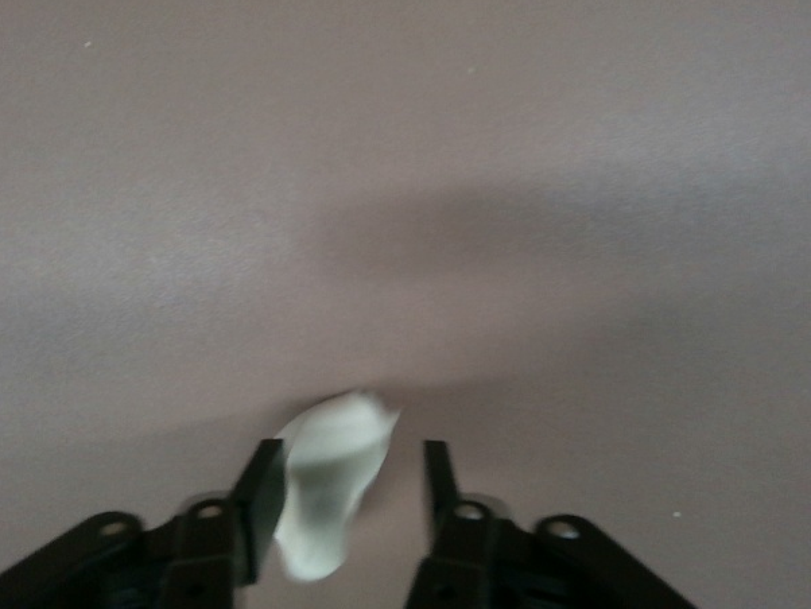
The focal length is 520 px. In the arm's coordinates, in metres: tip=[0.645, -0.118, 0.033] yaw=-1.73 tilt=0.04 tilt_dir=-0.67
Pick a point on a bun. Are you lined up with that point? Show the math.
Bun: pixel (332, 481)
Spot straight below the gripper: (353, 466)
Error right in the picture ≈ -0.007 m
Error up in the picture ≈ -0.004 m
Picture right, in the arm's axes = (cos(yaw), sin(yaw)) = (cos(-1.73), sin(-1.73)) = (-0.159, -0.987)
Picture up, in the arm's axes = (-sin(yaw), cos(yaw)) = (0.987, -0.159)
Move = error right × picture right + error up × picture up = -0.007 × (-0.159, -0.987) + (-0.004) × (0.987, -0.159) = (-0.003, 0.008) m
New position = tip + move = (0.645, -0.118) + (-0.003, 0.008) = (0.642, -0.110) m
Distance to move = √((-0.003)² + 0.008²) = 0.009 m
Lined up (within 0.02 m)? 0.009 < 0.02, so yes
